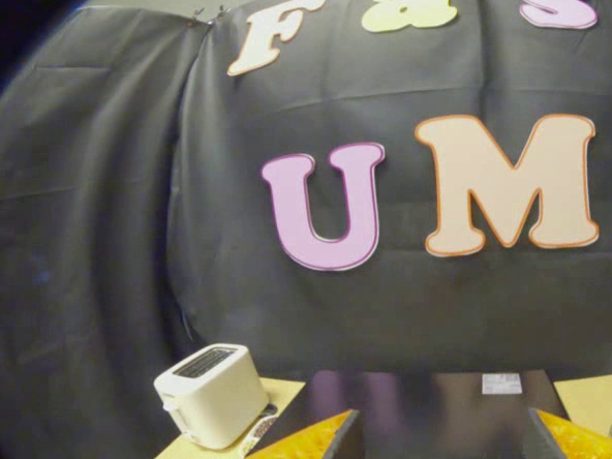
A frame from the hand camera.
Judging by eye, the spot at pixel (610, 89) is 0.43 meters from the camera.
Looking through the camera, the spot at pixel (339, 322) is about 0.74 meters away.
From the viewpoint of this photo, the spot at pixel (551, 309) is 0.52 meters away.
Between the spot at pixel (610, 89) and the spot at pixel (426, 207), the distance is 0.50 meters.
The depth at the spot at pixel (267, 270) is 0.81 meters.
